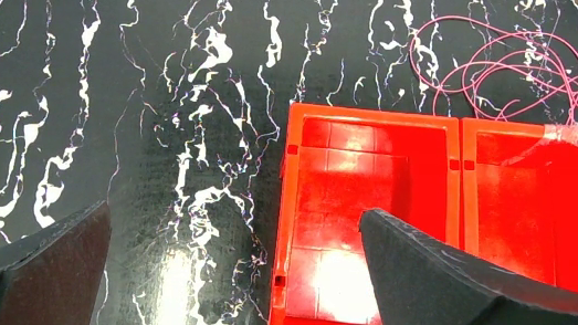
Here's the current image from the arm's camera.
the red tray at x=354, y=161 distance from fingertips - 24.6 cm
